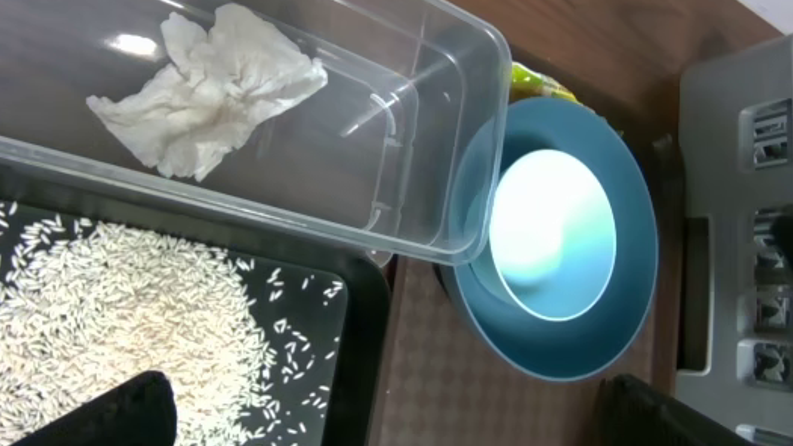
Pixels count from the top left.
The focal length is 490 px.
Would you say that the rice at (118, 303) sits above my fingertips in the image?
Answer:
yes
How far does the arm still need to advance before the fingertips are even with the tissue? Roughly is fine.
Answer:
21 centimeters
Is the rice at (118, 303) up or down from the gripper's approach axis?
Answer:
down
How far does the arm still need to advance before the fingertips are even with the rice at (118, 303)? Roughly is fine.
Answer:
14 centimeters
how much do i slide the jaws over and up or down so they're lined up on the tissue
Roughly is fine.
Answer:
8 centimeters to the left; 3 centimeters up
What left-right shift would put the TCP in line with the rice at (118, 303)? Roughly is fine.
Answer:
14 centimeters to the left
